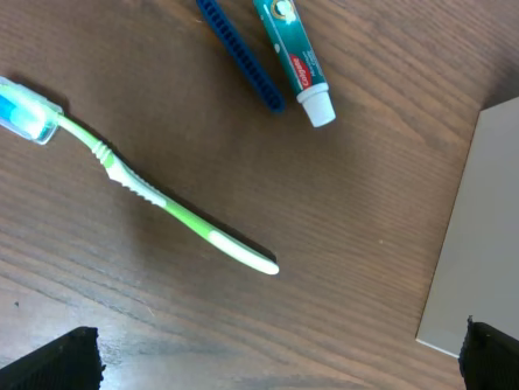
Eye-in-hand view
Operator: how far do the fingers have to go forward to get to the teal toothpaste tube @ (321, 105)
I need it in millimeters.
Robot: 178 mm
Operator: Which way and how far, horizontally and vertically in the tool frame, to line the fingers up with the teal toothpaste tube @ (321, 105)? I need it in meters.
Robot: 0.031 m to the right, 0.026 m up
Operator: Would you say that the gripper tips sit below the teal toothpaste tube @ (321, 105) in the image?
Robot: yes
